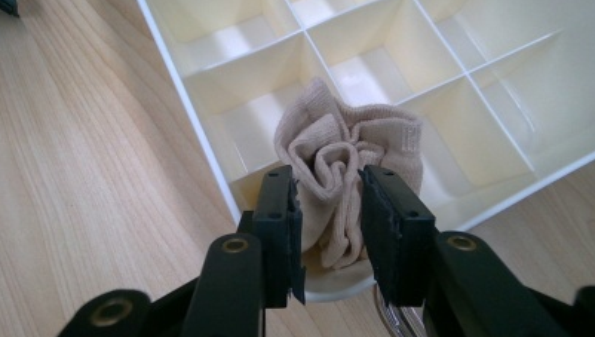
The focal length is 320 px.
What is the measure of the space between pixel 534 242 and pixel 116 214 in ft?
0.803

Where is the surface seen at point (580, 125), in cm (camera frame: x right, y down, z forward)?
(15.4, -2.3, 17.2)

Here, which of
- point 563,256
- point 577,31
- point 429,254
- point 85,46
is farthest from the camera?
point 85,46

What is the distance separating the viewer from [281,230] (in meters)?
0.071

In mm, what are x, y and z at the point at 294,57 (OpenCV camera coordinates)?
(-2, -63, 183)

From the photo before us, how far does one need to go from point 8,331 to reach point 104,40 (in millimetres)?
178

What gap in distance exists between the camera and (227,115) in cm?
20.2

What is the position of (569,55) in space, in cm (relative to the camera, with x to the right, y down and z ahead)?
(14.3, -6.0, 16.7)

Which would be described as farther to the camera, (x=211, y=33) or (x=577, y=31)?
(x=211, y=33)

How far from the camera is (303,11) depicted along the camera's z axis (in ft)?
0.734

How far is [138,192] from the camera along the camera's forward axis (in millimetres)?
190

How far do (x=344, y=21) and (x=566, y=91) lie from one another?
12.8 centimetres

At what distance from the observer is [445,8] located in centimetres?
21.2

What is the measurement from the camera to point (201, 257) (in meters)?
0.181

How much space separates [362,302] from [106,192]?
0.160 meters

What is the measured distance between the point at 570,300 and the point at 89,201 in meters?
0.281

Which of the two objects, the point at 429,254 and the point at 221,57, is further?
the point at 221,57

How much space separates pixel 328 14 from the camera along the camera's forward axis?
0.734 feet

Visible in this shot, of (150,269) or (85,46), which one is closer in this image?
(150,269)

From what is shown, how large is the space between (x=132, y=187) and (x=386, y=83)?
0.558ft

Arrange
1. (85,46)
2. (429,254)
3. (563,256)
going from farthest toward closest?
(85,46) → (563,256) → (429,254)

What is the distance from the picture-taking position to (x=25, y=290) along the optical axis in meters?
0.174

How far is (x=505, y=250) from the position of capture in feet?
0.608
